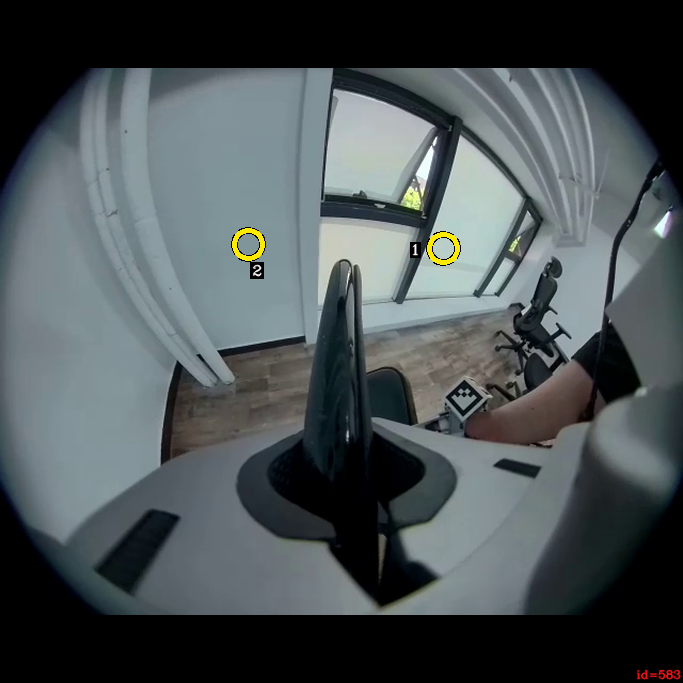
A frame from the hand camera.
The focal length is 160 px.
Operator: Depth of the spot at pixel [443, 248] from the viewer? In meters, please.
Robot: 1.37 m
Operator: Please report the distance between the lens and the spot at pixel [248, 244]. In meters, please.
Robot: 0.63 m
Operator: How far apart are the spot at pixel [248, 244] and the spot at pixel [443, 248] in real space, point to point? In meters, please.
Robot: 1.75 m
